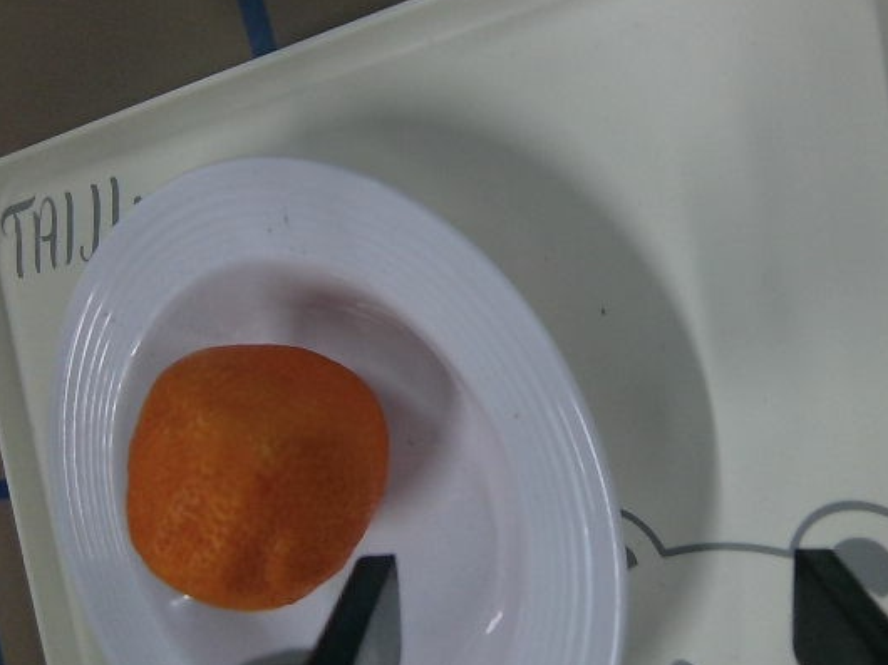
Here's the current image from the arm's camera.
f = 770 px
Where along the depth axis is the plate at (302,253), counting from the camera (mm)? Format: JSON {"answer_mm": 225}
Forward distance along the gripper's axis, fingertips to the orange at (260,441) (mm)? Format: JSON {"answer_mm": 39}
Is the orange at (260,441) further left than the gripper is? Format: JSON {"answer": true}
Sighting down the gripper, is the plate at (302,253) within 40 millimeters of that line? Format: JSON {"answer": false}
